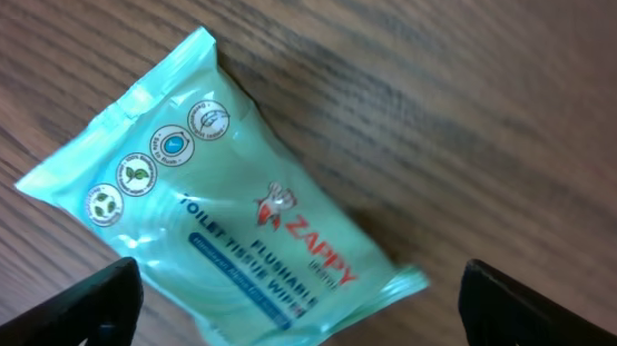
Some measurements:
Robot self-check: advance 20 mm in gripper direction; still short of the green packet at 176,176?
Yes
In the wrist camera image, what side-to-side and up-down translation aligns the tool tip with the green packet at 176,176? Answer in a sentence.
To line the gripper up with the green packet at 176,176, it should move 41 mm to the left and 11 mm up.
